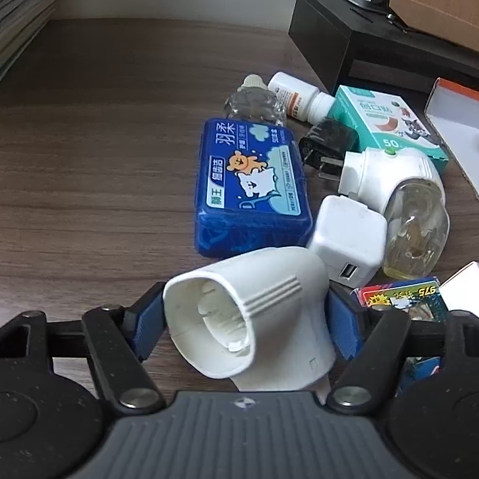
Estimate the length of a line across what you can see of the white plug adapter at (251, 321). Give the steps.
Actual size: about 5.7 cm
Edges: (168, 328), (324, 316)
Apparent size = sqrt((324 - 168)^2 + (328 - 316)^2) = 156 px
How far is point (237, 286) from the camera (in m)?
0.114
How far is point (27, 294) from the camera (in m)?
0.153
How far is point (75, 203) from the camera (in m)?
0.200
